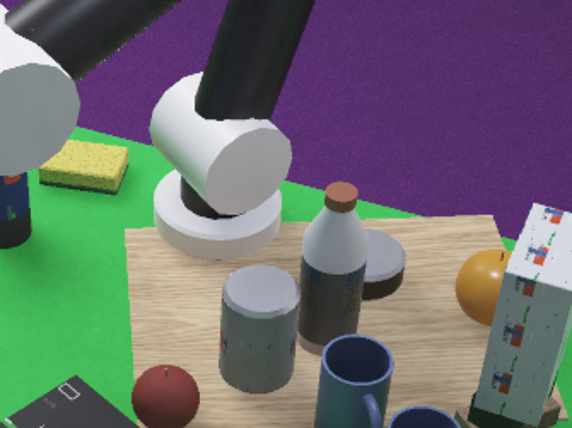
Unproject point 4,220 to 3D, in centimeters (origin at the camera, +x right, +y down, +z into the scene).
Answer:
(-30.1, 0.7, 144.9)

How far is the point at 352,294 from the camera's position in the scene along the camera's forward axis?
4.358 feet

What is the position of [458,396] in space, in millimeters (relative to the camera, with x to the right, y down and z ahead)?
(167, 178, 1343)

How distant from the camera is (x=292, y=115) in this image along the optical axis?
290.2cm

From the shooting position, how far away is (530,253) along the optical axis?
116.1cm

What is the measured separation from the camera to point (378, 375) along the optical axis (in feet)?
4.218

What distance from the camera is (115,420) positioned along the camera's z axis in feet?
4.150

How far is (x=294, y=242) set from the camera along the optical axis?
1507 millimetres

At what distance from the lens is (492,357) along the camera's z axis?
1.201 meters

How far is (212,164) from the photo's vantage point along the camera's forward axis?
1.388 meters

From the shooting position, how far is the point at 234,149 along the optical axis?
1394 mm

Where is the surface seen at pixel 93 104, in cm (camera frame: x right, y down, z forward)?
(-40.8, -23.2, 289.1)
